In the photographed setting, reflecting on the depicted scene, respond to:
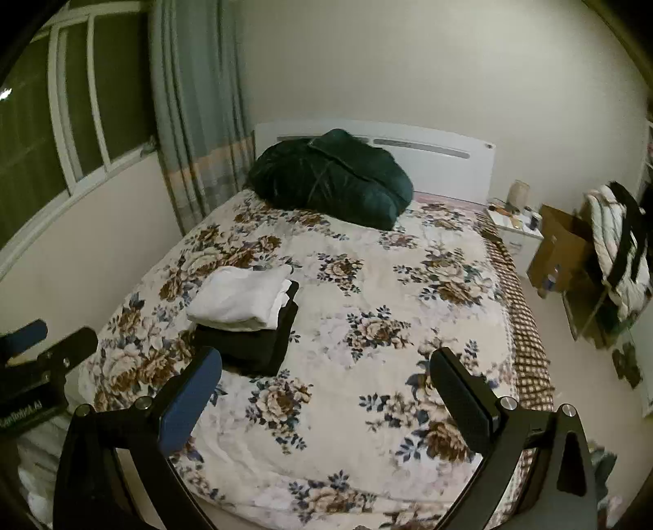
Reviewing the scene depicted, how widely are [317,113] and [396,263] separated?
1334 millimetres

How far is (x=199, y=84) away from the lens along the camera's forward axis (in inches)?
42.85

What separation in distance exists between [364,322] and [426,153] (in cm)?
134.5

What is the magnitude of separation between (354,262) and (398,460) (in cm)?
76.9

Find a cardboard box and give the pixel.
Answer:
(559, 249)

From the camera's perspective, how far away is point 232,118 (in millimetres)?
1520

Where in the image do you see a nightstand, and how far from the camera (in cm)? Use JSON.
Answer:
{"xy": [514, 232], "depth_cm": 137.7}

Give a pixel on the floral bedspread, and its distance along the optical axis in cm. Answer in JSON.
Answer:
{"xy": [367, 347], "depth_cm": 74.4}

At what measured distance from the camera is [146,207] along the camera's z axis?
1175 mm

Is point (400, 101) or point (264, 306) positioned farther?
point (400, 101)

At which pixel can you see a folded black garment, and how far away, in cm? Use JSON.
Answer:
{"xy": [249, 343], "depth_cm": 62.0}

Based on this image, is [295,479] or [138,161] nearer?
[295,479]

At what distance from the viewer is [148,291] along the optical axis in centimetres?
92.6

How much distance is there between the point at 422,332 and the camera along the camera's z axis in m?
0.775

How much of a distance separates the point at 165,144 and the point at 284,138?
952 millimetres

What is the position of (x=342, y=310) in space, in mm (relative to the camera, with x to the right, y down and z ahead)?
(61, 119, 857)

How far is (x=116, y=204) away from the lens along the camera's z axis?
37.98 inches

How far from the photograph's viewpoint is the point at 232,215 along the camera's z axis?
1.378 meters

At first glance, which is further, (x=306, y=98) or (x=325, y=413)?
(x=306, y=98)

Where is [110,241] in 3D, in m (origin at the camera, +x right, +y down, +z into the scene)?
(-1.143, -0.187, 0.965)

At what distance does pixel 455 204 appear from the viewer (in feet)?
5.014

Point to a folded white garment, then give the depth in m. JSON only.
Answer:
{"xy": [243, 300], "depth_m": 0.624}
